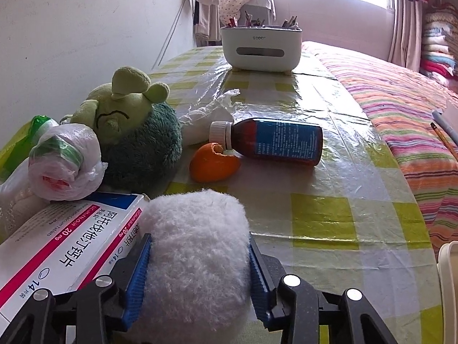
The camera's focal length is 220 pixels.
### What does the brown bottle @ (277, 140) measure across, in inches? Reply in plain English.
A grasp on the brown bottle @ (277, 140) requires a jaw opening of about 1.5 inches.

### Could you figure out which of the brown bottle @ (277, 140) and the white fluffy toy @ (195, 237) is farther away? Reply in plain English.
Checking the brown bottle @ (277, 140) against the white fluffy toy @ (195, 237), the farther from the camera turns out to be the brown bottle.

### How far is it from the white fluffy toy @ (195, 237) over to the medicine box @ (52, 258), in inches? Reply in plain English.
Going straight from the white fluffy toy @ (195, 237) to the medicine box @ (52, 258) covers 3.0 inches.

